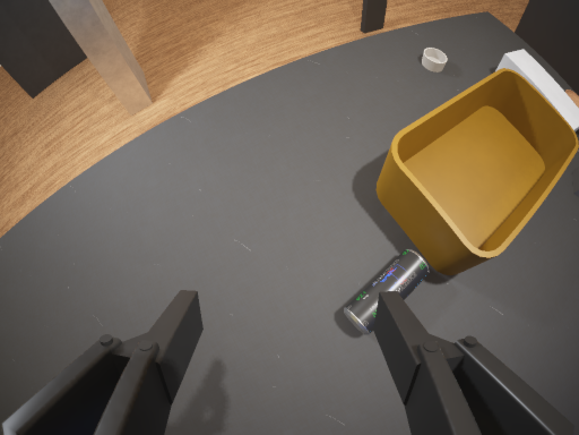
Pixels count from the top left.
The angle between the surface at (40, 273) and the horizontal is 0 degrees.
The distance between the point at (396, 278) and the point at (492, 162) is 33.2 centimeters.
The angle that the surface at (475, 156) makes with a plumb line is 90 degrees.
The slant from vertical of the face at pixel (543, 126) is 0 degrees.
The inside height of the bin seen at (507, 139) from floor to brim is 11.4 centimeters.
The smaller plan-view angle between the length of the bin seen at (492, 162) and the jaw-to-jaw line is 34 degrees.
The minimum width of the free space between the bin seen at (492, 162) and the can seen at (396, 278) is 2.2 centimeters.
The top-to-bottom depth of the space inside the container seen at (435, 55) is 2.6 centimeters.
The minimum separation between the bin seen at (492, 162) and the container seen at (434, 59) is 12.4 centimeters.
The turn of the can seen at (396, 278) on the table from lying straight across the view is 40 degrees.
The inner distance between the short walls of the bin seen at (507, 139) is 38.2 centimeters.
